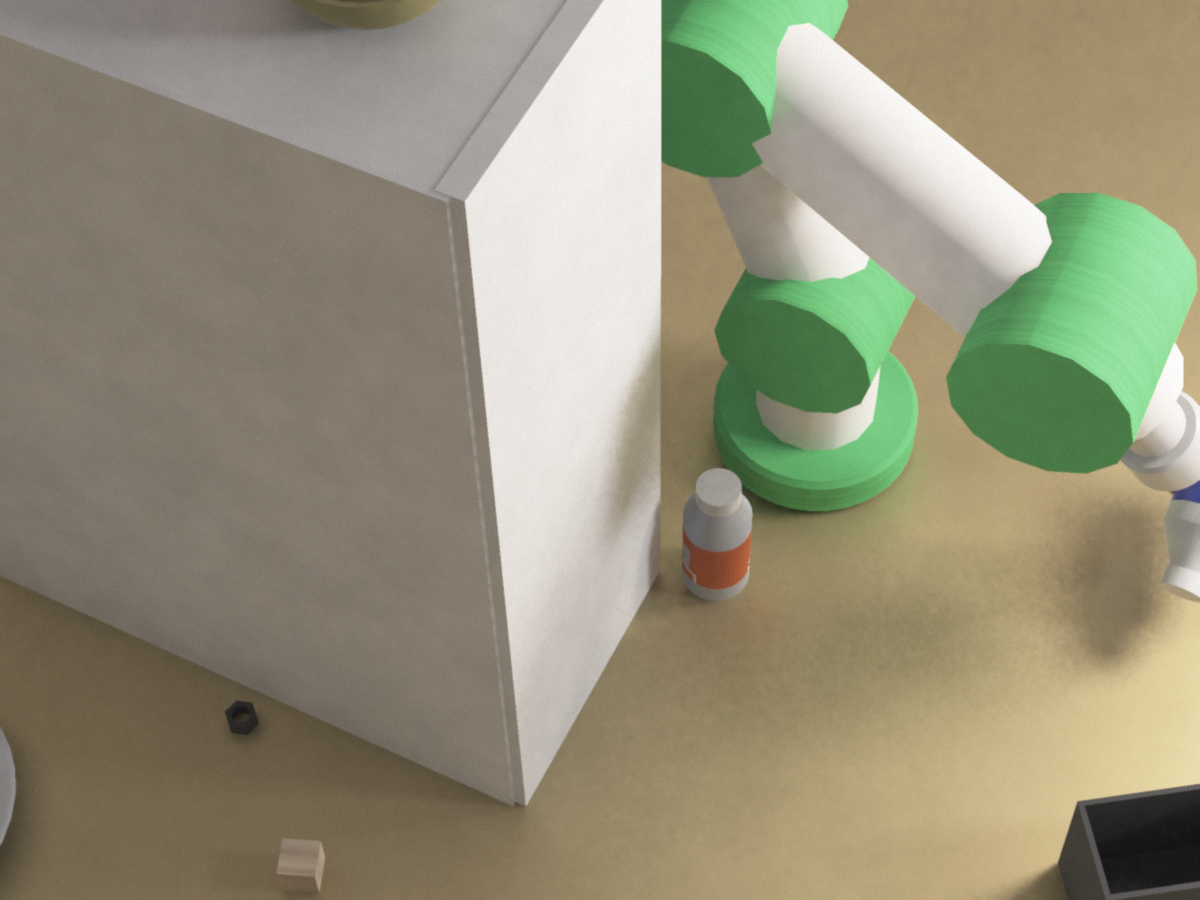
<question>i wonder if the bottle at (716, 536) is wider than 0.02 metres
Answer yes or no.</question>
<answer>Yes.</answer>
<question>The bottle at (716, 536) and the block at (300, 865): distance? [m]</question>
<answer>0.34</answer>
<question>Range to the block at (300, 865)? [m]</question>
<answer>1.51</answer>
